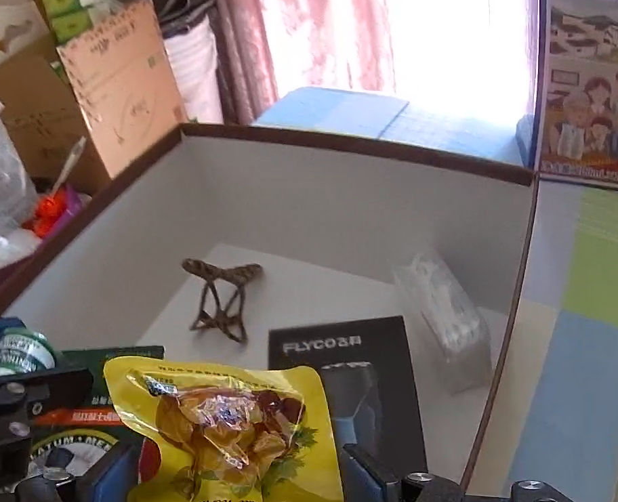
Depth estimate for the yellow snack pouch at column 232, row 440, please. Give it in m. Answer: 0.130
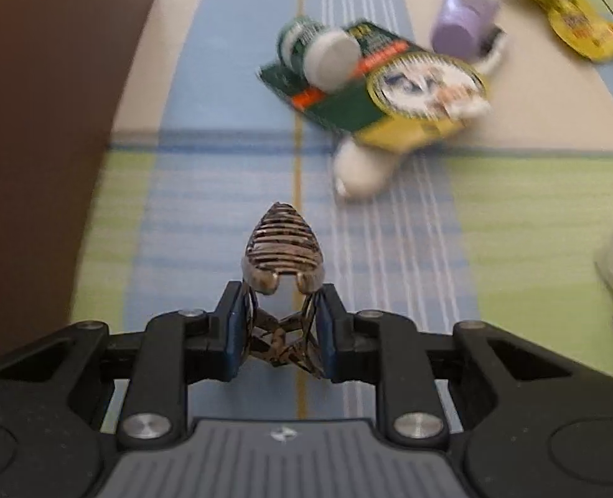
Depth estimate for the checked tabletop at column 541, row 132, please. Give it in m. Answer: 0.237
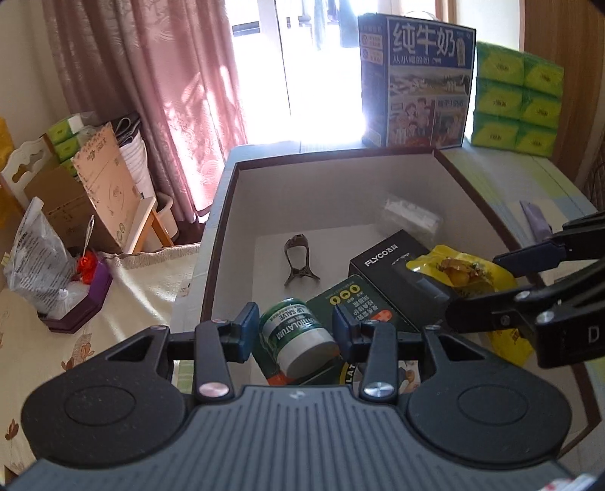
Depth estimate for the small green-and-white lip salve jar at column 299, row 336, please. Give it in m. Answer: 0.124
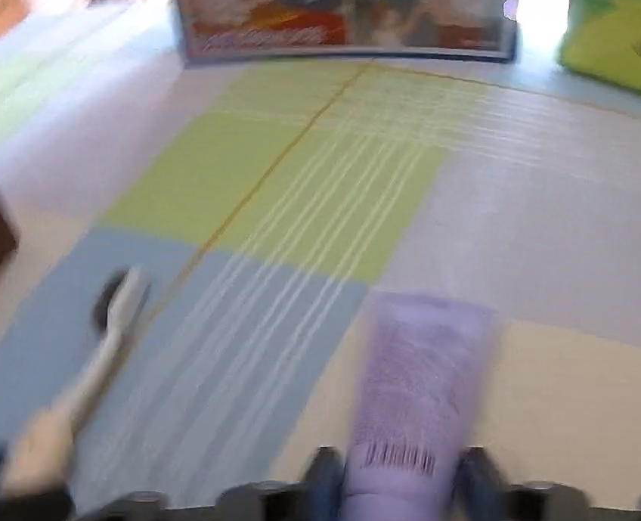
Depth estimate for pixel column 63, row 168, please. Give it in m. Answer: 0.305
